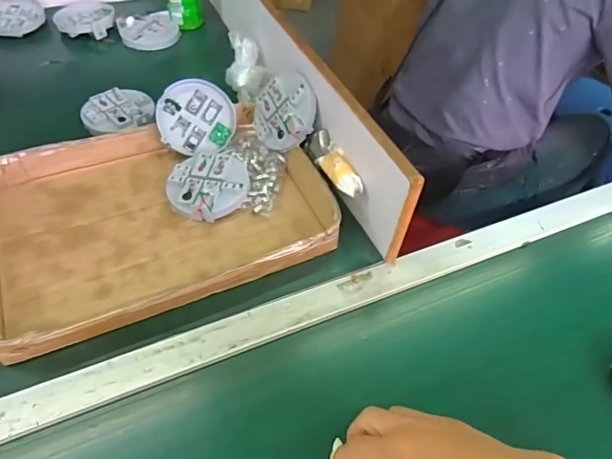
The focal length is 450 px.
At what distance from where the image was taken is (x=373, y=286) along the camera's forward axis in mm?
520

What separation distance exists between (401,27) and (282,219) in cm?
102.6

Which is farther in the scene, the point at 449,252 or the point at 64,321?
the point at 449,252

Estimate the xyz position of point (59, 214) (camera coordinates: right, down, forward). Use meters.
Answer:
(-0.303, -0.018, 0.560)

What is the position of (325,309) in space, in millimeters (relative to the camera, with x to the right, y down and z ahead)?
(21, 88, 502)

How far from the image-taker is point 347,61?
1.539m

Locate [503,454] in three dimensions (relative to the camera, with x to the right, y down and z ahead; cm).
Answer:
(13.6, 15.5, 31.4)

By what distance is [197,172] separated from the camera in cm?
58.0

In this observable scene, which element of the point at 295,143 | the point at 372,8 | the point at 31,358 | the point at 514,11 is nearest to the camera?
the point at 31,358

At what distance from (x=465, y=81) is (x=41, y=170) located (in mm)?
651

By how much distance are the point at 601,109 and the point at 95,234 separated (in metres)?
1.391

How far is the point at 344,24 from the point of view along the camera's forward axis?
1.516m

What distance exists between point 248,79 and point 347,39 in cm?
94.5

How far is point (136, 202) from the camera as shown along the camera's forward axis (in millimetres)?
582

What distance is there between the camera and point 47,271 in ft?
1.643

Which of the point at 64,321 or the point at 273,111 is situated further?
the point at 273,111

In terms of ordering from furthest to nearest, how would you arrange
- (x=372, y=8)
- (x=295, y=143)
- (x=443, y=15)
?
(x=372, y=8) > (x=443, y=15) > (x=295, y=143)

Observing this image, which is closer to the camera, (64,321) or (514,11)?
(64,321)

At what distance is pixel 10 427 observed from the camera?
1.321 feet

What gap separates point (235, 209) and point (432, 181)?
1.441ft

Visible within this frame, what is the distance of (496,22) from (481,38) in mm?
30

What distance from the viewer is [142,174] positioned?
0.615 m

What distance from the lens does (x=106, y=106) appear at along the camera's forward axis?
2.208 ft
